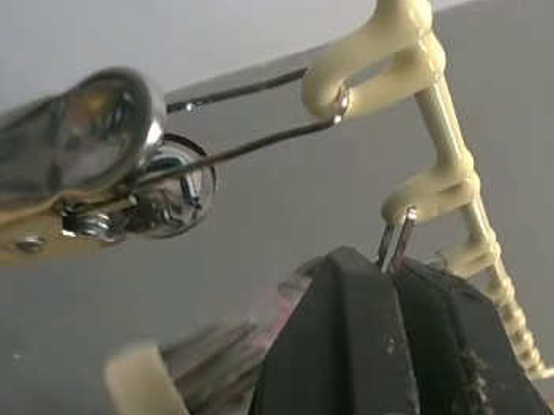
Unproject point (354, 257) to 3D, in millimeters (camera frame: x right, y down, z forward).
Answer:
(10, 7, 81)

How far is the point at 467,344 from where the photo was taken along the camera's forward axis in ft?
0.228

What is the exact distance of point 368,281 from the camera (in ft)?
0.250

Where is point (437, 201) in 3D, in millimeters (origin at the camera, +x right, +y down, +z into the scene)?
(33, -1, 124)

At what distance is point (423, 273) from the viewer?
86mm

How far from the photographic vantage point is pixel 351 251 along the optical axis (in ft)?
0.273

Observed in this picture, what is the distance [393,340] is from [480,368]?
0.010m

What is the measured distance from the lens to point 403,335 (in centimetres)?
6.9

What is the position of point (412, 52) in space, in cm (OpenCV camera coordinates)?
(2.1, -2.4, 9.8)

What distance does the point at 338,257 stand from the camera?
81 mm

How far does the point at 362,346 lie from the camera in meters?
0.065

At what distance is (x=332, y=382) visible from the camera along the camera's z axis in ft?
0.205

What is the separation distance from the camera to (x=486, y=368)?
67 mm
